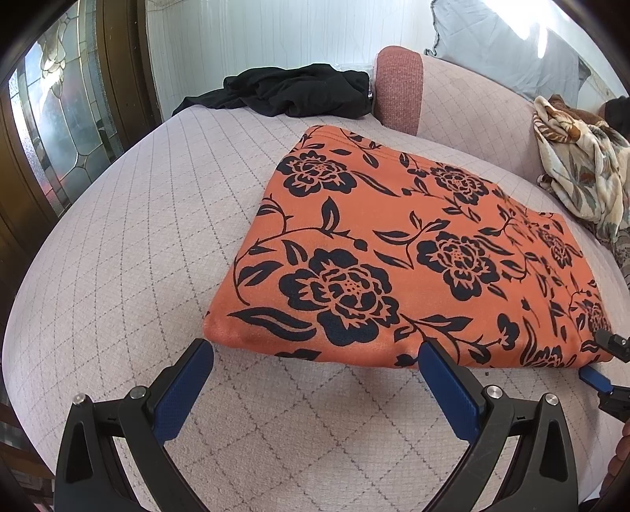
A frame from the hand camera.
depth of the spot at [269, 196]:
20.3 centimeters
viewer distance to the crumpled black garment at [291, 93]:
36.8 centimeters
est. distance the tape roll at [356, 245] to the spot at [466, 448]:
can't see any tape roll
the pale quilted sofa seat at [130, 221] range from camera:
23.1 centimeters
